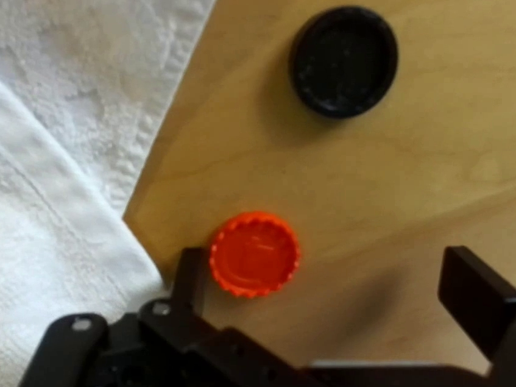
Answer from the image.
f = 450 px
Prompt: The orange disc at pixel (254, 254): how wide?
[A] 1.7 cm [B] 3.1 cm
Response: B

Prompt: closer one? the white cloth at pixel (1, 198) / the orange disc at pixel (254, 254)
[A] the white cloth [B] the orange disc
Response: A

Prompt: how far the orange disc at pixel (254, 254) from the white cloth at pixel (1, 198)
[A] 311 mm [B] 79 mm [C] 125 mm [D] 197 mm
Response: B

